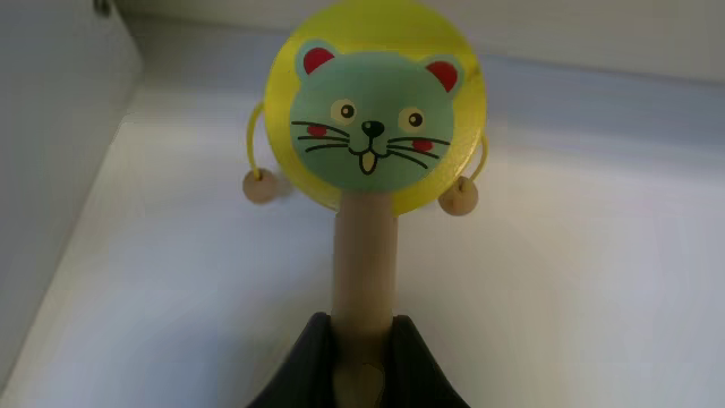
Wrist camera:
A list sorted from nearest to farthest from the camera puts the rattle drum at (374, 113) before the wooden bead at (261, 186). Is that order wrong or correct?
correct
If this photo were printed on clear film and viewed from the front, would the rattle drum at (374, 113) be on the left or right of the wooden bead at (261, 186)?
right
Seen from the camera, does reaching the rattle drum at (374, 113) from its right put the hand between the wooden bead at (261, 186) and the rattle drum at (374, 113)?
no
In a nearest-first ordering of the rattle drum at (374, 113) and the wooden bead at (261, 186) by distance from the camera, would placing the wooden bead at (261, 186) second be wrong or correct?
correct
